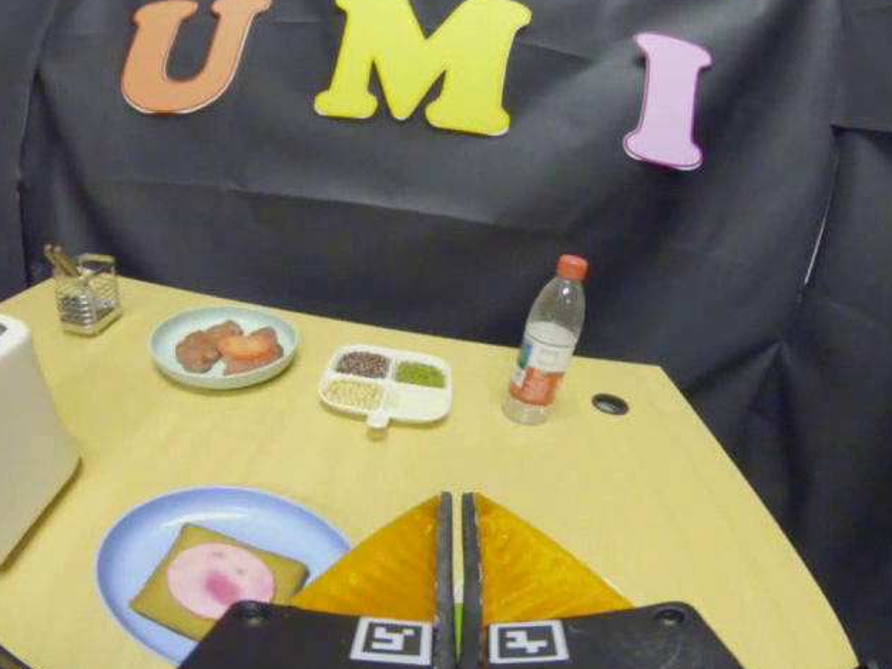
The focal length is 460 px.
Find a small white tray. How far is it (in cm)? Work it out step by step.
Pixel: (411, 404)
Edge pixels: (321, 378), (450, 399)
Size in the image = √((450 − 321)² + (399 − 378)²) = 131 px
Physical size ≈ 16.1 cm
Distance from the camera = focal length × physical size ÷ size in the image = 460 × 16.1 ÷ 131 = 56.5 cm
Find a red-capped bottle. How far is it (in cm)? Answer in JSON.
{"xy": [556, 318], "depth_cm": 51.5}
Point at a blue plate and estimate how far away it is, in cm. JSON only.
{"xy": [245, 514], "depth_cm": 29.9}
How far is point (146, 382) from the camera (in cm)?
44.5
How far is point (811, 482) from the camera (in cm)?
66.5
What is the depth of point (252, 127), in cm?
72.1
